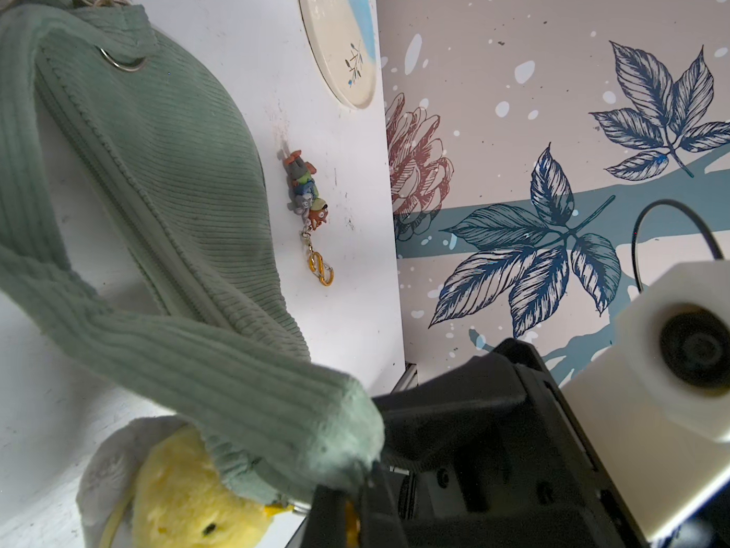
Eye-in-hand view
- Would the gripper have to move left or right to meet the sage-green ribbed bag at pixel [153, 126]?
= left
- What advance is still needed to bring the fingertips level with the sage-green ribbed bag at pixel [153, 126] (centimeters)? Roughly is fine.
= 17
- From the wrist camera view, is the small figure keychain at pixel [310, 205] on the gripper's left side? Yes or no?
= yes
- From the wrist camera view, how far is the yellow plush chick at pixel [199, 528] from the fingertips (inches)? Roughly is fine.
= 3
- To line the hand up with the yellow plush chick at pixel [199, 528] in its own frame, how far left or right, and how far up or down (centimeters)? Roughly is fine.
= 6 to the left; 5 down
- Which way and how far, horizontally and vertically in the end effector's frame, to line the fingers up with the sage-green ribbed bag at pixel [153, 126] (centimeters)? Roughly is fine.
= 12 to the left; 7 up
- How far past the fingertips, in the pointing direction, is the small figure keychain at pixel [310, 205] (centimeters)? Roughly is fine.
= 30
